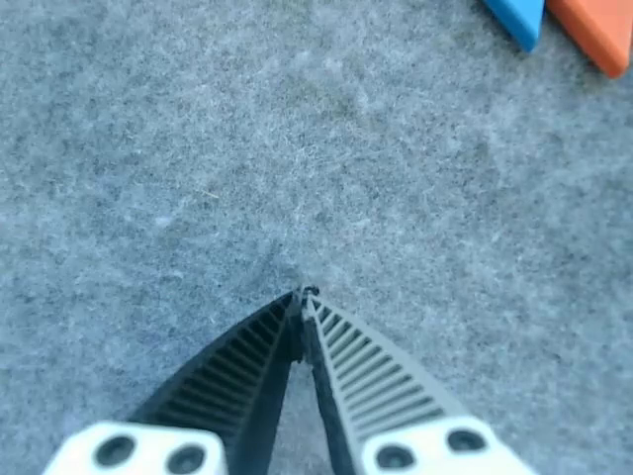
### If I'm looking through this camera, how far away is point (419, 71)?
a: 41mm b: 135mm c: 74mm
b

### If you stretched a string from point (419, 250) straight to point (486, 30), how long would it be?
a: 111mm b: 70mm
b

### How long would a straight line from point (491, 316) to point (58, 67) be?
a: 154mm b: 36mm c: 75mm
a

### Determine the distance from point (419, 71) to point (580, 358).
a: 95mm b: 201mm c: 44mm
a

### Could you estimate how far point (486, 30) is from the camera?
a: 532mm b: 213mm c: 135mm d: 337mm
c

### Tell me the distance between the camera and point (491, 316).
a: 71mm b: 39mm c: 128mm
c

### Determine whether point (419, 250) is positioned at a distance of less than 60mm from the camera.
a: No b: Yes
a

